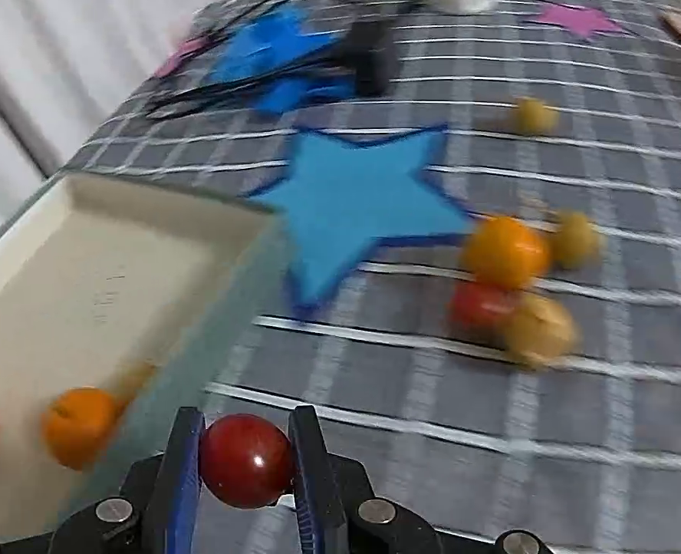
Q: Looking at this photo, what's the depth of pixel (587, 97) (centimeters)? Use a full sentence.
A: Looking through the camera, pixel (587, 97) is about 29.3 cm away.
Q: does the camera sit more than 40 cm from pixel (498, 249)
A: No
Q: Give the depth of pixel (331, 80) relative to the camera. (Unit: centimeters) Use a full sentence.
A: From the lens, pixel (331, 80) is about 32.9 cm away.
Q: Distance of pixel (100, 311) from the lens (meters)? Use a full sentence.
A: Pixel (100, 311) appears at a camera distance of 0.242 m.
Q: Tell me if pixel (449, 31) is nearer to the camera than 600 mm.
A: Yes
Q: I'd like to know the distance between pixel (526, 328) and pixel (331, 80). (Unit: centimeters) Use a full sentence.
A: The estimated distance from pixel (331, 80) to pixel (526, 328) is 23.8 cm.
